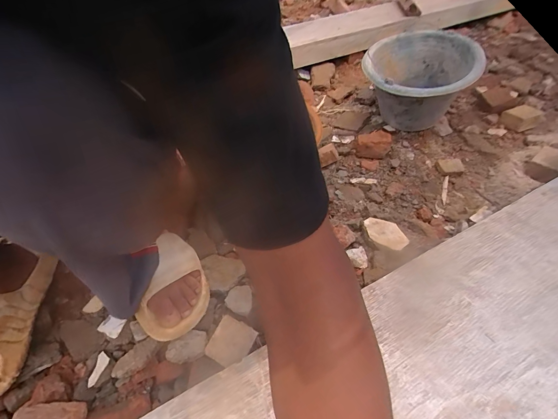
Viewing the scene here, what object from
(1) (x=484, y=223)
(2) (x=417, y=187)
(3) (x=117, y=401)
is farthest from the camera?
(2) (x=417, y=187)

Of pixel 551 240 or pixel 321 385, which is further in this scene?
pixel 551 240

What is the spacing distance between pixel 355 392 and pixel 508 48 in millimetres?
1513

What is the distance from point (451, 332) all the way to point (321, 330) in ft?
0.857

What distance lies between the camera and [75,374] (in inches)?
17.90

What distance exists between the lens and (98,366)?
45.9cm

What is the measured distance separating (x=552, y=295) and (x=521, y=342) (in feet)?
0.287

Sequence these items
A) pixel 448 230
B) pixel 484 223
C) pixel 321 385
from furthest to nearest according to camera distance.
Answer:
pixel 448 230 → pixel 484 223 → pixel 321 385

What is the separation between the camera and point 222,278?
1.748 ft

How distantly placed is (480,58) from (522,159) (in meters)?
0.249

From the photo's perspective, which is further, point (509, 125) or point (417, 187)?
point (509, 125)

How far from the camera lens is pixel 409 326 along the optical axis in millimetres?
372

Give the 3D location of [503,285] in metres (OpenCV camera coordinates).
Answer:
(0.290, 0.098, 0.399)

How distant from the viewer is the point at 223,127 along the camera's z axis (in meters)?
0.447

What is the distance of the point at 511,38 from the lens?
1.278 m

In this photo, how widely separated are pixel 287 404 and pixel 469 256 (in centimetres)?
37.3

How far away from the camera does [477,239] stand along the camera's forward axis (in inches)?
18.05

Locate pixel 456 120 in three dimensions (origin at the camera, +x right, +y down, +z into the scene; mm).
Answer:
(482, -241, 839)

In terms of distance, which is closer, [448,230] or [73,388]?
[73,388]

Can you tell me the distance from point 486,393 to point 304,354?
0.827 feet

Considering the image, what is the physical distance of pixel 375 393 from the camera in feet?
0.625

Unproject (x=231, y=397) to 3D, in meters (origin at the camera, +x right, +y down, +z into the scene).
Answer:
(-0.051, 0.202, 0.332)

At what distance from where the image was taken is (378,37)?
1.076 metres
